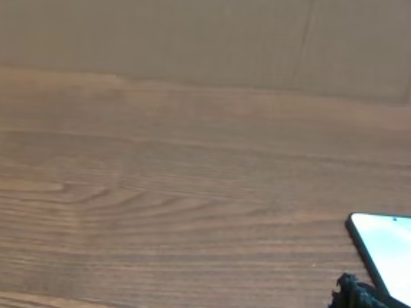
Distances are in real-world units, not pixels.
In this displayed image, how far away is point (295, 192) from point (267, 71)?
0.23 m

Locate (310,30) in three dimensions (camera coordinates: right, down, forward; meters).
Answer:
(0.125, -0.152, 0.599)

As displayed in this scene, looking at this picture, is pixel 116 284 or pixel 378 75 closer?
pixel 116 284

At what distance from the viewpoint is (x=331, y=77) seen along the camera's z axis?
2.078ft

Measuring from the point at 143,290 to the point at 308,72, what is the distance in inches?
16.05

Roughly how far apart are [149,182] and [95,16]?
0.867 ft

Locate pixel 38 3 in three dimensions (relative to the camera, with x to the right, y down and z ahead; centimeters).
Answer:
(-21.0, -19.0, 55.2)

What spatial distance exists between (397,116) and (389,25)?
0.365 feet

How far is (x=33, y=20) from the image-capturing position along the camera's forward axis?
22.18 inches

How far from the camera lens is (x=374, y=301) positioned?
0.303ft

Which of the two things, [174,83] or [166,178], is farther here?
[174,83]

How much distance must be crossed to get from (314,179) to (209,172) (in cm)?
9.8

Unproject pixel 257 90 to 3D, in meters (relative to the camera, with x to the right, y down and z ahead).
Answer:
(0.063, -0.082, 0.622)

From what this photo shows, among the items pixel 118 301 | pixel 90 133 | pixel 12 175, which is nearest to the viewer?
pixel 118 301

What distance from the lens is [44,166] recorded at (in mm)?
411

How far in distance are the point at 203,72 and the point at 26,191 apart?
31.4 centimetres

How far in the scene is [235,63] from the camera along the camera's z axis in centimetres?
61.3

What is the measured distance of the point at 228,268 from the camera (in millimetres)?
343

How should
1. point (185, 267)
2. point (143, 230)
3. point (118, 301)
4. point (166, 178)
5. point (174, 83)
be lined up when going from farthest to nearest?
point (174, 83), point (166, 178), point (143, 230), point (185, 267), point (118, 301)

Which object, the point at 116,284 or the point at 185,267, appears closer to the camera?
the point at 116,284

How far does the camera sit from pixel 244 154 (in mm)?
483

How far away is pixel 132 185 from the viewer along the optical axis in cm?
40.8

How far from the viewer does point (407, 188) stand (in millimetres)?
473
